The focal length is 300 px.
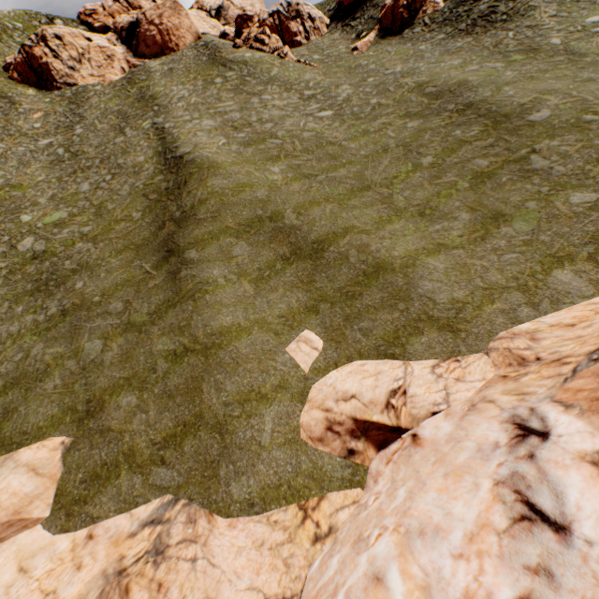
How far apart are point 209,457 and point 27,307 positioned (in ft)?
52.3

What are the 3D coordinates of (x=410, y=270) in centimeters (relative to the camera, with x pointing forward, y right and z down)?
(1289, 477, -123)

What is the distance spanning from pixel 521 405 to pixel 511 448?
1603 mm

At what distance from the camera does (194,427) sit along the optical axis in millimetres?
10859

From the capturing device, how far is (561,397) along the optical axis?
6.61 metres

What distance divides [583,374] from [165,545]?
11.6 m

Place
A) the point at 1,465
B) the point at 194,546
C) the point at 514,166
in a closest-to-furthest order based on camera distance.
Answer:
1. the point at 194,546
2. the point at 1,465
3. the point at 514,166

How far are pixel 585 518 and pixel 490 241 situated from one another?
11220 mm

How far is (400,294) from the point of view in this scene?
1236 centimetres

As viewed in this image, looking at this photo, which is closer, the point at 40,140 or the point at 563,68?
the point at 563,68

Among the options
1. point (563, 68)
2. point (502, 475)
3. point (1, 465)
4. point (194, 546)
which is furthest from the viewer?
point (563, 68)

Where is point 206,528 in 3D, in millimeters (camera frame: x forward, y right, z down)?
(8812, -2740, 6733)

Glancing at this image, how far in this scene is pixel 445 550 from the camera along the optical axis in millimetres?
4812

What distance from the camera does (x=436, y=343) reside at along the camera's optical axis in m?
10.8

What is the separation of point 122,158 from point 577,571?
1287 inches

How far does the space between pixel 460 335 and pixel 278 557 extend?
8.86 meters

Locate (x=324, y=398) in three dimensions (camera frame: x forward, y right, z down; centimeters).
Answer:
(1056, 87, 348)

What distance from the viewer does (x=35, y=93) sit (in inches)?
1465

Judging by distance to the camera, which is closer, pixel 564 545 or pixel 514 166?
pixel 564 545

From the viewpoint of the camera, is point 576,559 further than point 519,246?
No

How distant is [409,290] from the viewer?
1231 cm

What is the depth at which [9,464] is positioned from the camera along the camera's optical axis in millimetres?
11117

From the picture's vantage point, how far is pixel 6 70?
40.2m
